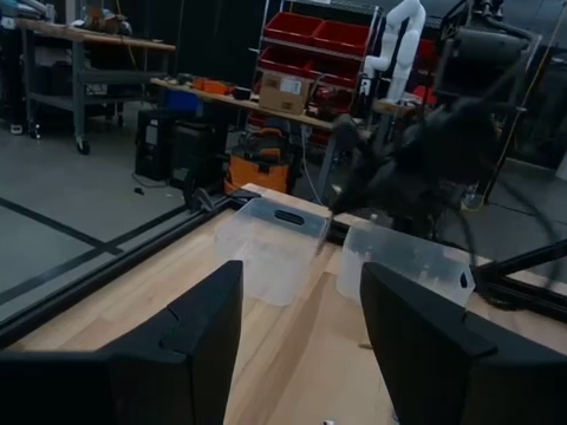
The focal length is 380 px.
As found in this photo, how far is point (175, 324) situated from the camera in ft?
0.220

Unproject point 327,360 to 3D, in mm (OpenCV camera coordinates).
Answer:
(54, 182, 467)

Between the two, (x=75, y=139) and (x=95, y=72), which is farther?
(x=75, y=139)

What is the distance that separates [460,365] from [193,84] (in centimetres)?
323.7

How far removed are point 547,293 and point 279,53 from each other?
3.387 m

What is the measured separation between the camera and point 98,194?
8.732ft

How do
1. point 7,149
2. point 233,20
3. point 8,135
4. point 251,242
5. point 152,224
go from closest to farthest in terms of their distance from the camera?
1. point 251,242
2. point 152,224
3. point 7,149
4. point 8,135
5. point 233,20

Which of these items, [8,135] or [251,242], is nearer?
[251,242]

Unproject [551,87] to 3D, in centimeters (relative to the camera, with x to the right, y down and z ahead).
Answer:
(308.5, -143.7, 446.4)

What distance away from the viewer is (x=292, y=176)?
305.2 cm

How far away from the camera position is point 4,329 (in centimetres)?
38.7

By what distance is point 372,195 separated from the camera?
45.9cm

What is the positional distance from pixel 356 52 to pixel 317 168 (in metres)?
1.092

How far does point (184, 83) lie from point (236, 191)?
256.9cm

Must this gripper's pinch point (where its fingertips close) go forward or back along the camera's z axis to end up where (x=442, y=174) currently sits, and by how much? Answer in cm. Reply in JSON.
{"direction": "forward", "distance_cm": 26.5}

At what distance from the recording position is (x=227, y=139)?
3353 millimetres

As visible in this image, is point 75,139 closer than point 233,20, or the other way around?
point 75,139

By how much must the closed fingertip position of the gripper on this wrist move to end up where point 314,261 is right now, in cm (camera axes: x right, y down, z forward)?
(4.8, 6.8, 57.5)

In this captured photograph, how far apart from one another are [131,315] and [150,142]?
2.857 metres

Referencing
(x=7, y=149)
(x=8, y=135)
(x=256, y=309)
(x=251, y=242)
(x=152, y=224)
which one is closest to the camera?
(x=256, y=309)

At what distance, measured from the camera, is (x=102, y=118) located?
14.559 ft

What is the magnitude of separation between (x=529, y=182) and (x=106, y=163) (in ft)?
15.778

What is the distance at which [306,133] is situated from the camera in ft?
10.547

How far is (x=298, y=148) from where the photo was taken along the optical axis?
3.153m

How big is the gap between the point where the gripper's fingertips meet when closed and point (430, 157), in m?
0.298

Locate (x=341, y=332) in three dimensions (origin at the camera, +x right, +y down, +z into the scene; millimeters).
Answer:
(80, 164, 523)

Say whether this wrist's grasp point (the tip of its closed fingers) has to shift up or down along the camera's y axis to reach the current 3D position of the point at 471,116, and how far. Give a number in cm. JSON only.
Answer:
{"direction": "up", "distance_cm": 10.4}
